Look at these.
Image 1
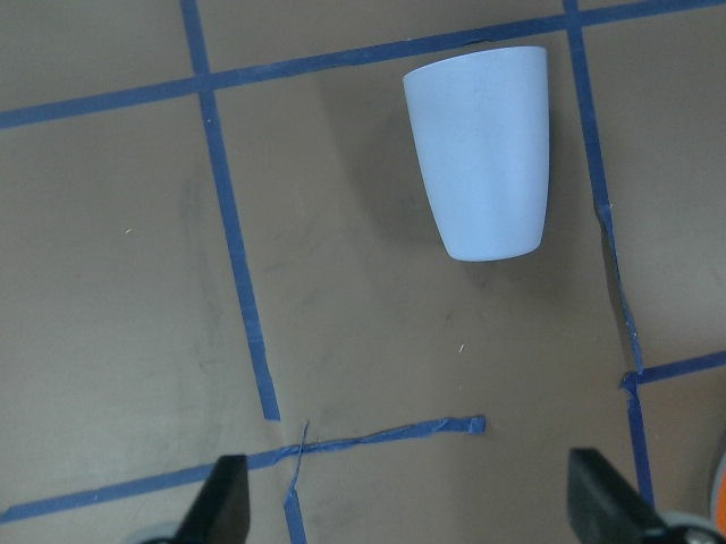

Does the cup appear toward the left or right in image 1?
Right

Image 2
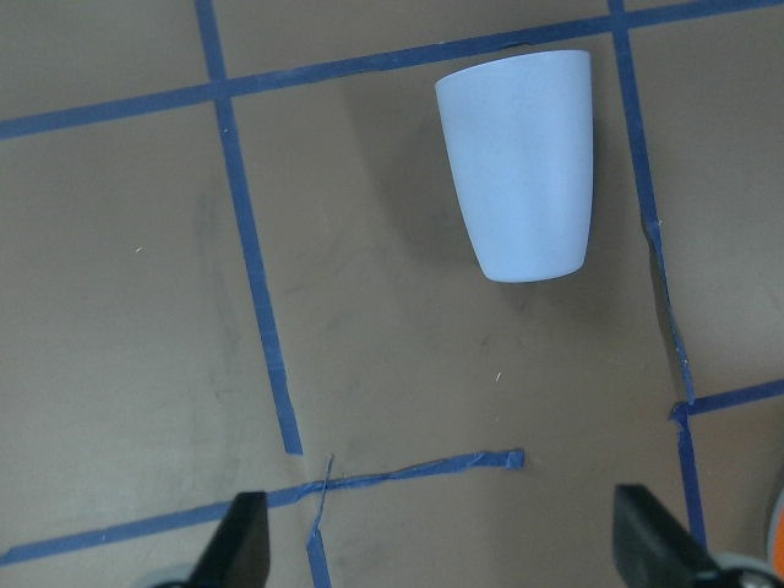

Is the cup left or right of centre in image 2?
Right

